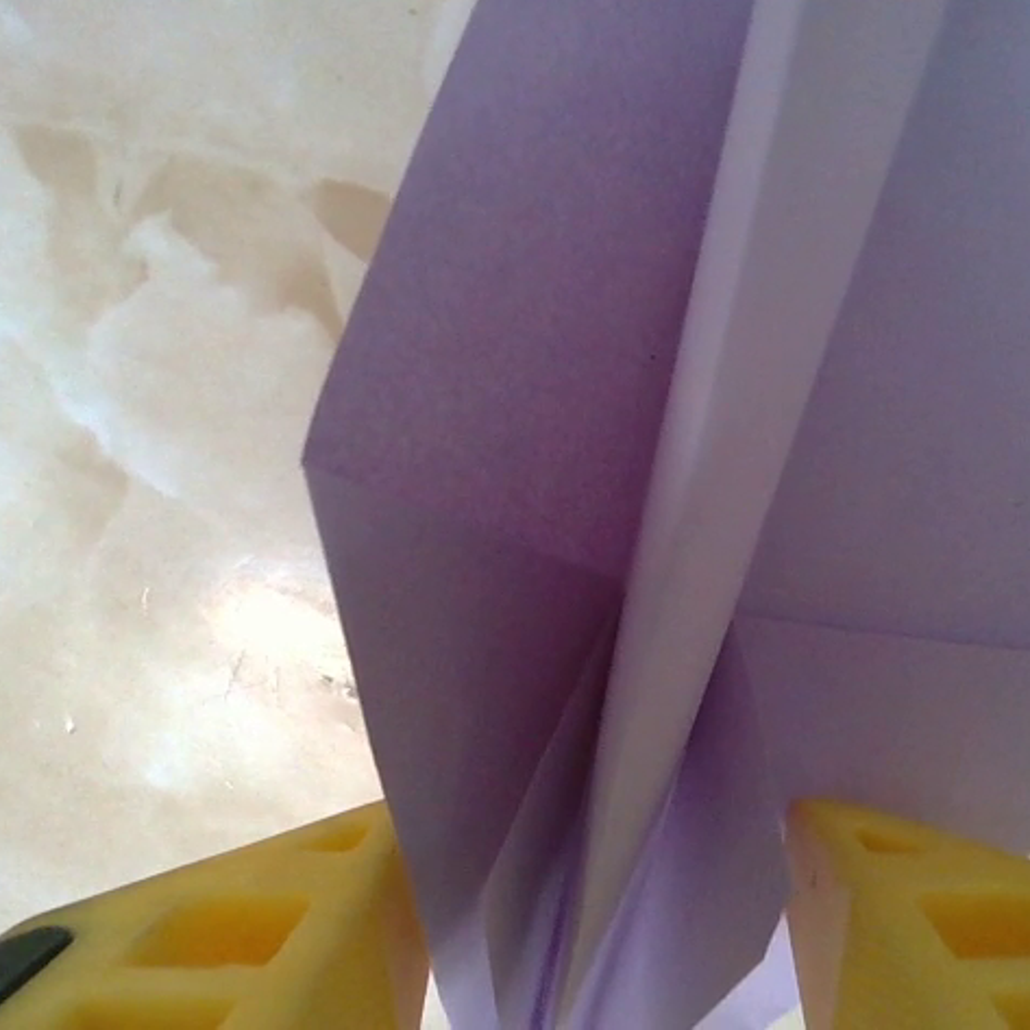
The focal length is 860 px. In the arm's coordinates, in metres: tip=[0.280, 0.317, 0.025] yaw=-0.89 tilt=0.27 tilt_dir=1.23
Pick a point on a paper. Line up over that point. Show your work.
Paper: pixel (972, 458)
Spot straight below the gripper: (613, 840)
Gap right in the picture ≈ 0.038 m
Gap up in the picture ≈ 0.041 m
Picture right, in the arm's axes = (cos(yaw), sin(yaw)) = (cos(-0.89), sin(-0.89)) = (0.629, -0.777)
Picture up, in the arm's axes = (-sin(yaw), cos(yaw)) = (0.777, 0.629)
Move = gap right × picture right + gap up × picture up = 0.038 × (0.629, -0.777) + 0.041 × (0.777, 0.629) = (0.056, -0.004) m
Target = tip + move = (0.280, 0.317) + (0.056, -0.004) = (0.336, 0.313) m
Length of the move = √(0.056² + (-0.004)²) = 0.056 m
Lined up already (within 0.02 m)? 0.056 ≥ 0.02, so no
